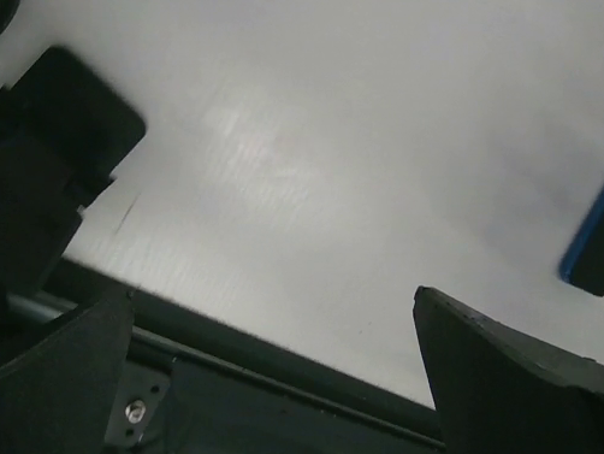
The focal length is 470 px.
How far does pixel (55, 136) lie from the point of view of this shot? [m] About 0.267 metres.
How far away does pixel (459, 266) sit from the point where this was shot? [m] 0.415 metres from the camera.
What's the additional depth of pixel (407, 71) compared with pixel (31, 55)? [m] Depth difference is 0.080 metres.
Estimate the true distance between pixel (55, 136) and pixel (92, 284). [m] It comes to 0.103 metres.
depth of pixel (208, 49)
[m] It's 0.294 metres away.
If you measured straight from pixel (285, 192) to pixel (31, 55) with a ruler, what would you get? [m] Straight line: 0.178 metres.
